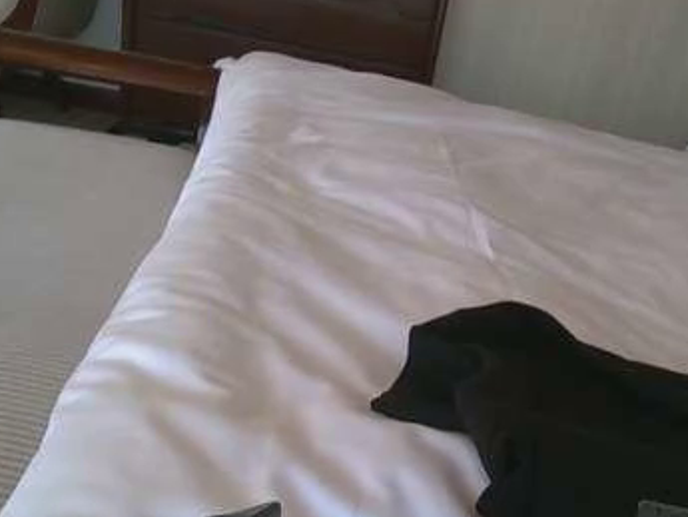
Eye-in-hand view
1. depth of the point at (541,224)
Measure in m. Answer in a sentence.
The point at (541,224) is at a depth of 0.870 metres.
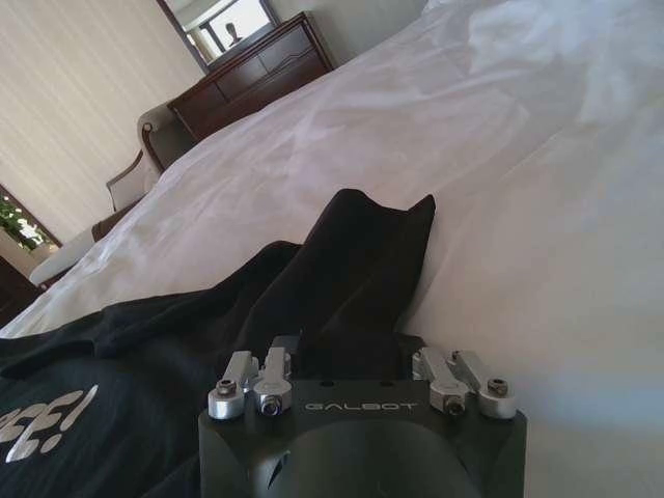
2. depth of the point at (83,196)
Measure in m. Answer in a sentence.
The point at (83,196) is at a depth of 3.866 metres.
